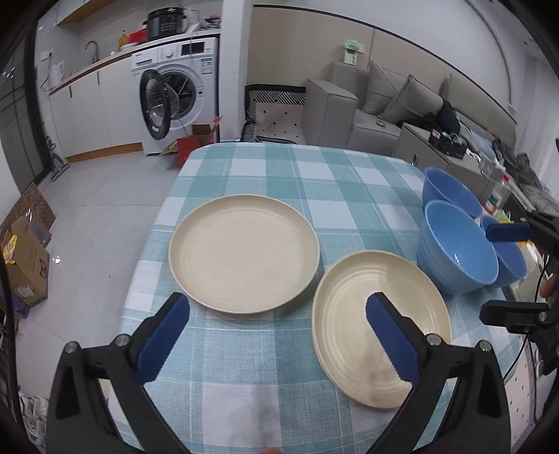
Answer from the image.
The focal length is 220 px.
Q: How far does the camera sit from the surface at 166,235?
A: 298 millimeters.
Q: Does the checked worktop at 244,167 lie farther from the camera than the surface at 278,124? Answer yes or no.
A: No.
